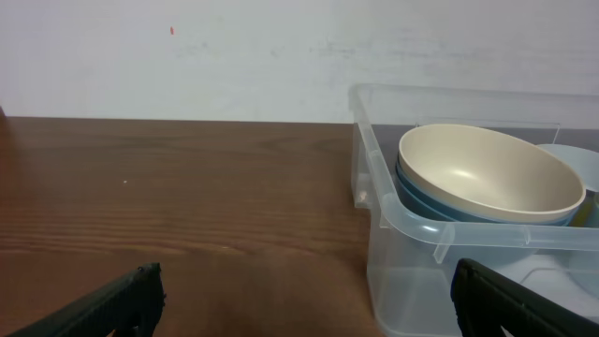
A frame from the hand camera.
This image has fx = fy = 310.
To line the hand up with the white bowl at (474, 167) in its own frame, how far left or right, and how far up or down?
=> Right 8.3 inches, then down 3.4 inches.
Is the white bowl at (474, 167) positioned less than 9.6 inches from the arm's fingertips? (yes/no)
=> No.
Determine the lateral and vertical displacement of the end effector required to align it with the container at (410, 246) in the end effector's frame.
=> Right 2.8 inches, then down 2.3 inches.
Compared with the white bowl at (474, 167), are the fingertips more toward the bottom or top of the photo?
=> Bottom.
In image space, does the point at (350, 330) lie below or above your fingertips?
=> Below.
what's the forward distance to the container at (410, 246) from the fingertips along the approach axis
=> 3.3 inches.
